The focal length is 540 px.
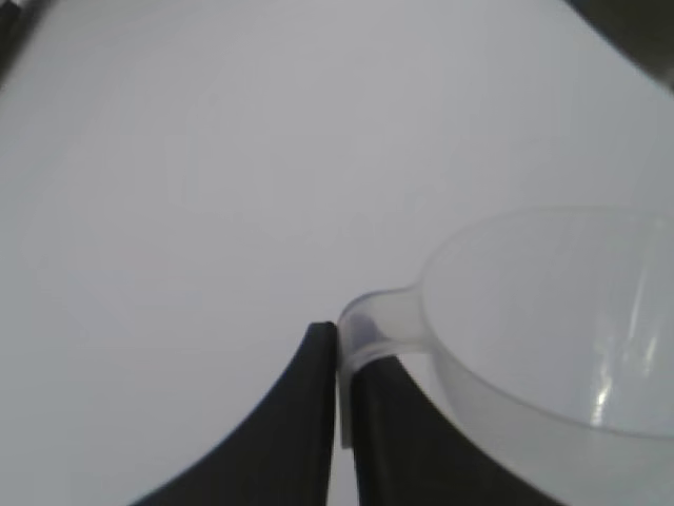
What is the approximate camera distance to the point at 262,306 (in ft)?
1.33

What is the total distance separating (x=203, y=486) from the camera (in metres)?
0.06

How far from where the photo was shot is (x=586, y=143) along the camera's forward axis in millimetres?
394

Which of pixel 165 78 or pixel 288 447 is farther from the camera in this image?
pixel 165 78

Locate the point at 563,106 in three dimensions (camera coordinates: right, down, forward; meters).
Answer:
(0.163, -0.098, 0.405)

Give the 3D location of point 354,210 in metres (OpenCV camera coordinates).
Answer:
(0.008, -0.022, 0.420)

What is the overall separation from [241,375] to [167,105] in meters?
0.23

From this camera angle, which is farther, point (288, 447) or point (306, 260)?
point (306, 260)

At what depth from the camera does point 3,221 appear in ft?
1.47

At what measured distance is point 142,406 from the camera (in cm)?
40.1

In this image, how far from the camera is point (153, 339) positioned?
41.1 cm

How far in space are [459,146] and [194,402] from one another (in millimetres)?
275

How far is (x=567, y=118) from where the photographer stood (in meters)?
0.40

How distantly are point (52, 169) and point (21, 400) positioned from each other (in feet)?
0.60

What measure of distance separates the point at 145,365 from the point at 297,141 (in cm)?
20.7

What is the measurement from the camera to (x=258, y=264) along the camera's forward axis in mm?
414

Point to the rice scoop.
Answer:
[548,317]
